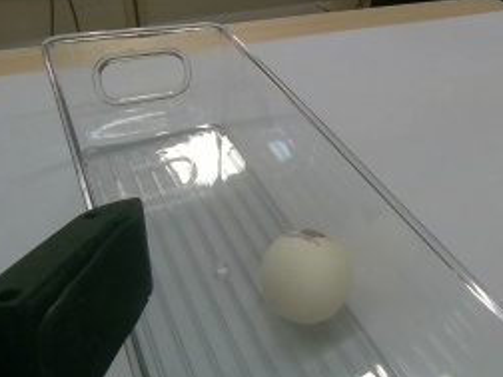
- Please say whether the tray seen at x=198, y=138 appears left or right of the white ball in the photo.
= left
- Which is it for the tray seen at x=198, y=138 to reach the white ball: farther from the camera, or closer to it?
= closer
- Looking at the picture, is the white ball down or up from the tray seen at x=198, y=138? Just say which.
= down
